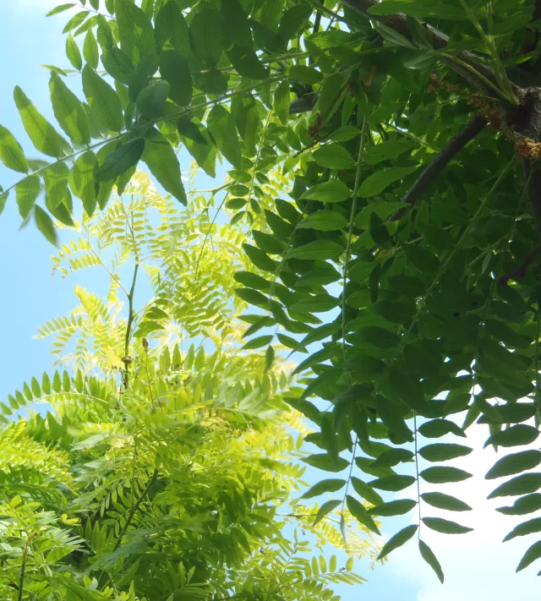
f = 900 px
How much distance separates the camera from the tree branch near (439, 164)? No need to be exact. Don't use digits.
five hundred two millimetres
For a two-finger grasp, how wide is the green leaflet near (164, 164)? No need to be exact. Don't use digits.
fifteen millimetres
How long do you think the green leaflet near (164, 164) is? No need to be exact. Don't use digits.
forty-four millimetres
